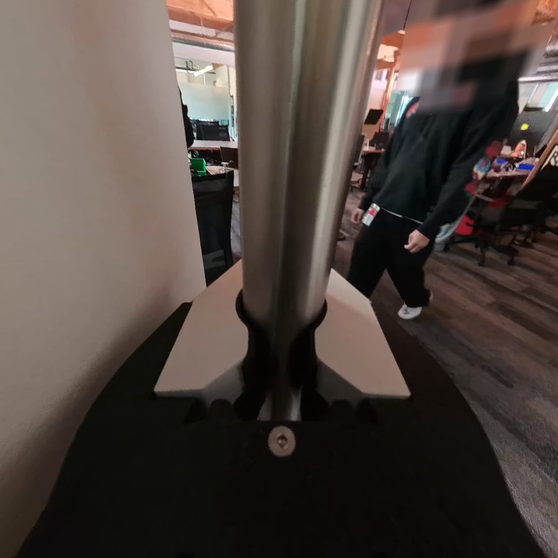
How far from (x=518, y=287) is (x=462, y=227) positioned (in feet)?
3.083

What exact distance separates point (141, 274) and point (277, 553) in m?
0.080

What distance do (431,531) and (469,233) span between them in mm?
3652

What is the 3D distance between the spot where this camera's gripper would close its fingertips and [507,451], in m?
1.606

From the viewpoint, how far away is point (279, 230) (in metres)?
0.065

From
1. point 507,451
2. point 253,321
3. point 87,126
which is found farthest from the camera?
point 507,451

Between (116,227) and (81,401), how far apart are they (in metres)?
0.049

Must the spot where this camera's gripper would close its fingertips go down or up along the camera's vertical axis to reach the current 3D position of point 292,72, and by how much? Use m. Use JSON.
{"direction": "up", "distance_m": 0.026}

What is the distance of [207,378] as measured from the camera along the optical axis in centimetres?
6.6

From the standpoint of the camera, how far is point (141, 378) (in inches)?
2.59

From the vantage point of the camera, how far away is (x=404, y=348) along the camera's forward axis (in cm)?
7.5

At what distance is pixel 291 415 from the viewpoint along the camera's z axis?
0.106 meters

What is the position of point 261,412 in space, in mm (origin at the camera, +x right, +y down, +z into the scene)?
(-8, 61, 106)

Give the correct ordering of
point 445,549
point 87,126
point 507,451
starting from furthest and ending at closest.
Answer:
point 507,451, point 87,126, point 445,549

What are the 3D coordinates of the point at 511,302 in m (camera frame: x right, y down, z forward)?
(1.999, 0.201, 2.014)

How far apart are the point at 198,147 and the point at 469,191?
2994 millimetres

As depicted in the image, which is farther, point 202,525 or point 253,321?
point 253,321

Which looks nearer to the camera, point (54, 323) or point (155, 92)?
point (54, 323)

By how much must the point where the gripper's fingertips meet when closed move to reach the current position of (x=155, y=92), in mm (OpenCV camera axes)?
(-48, -57, -62)

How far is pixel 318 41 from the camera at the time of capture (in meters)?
0.044

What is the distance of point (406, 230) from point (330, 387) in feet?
4.088

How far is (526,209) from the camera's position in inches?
89.31

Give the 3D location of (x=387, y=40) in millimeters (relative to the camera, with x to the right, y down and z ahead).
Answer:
(2314, -5089, 4990)

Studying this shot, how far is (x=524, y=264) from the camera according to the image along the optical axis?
8.571 feet

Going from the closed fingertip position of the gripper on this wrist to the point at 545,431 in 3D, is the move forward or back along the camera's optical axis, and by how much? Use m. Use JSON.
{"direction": "forward", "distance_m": 1.004}

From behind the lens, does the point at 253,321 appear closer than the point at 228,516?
No

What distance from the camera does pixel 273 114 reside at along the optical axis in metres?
0.051
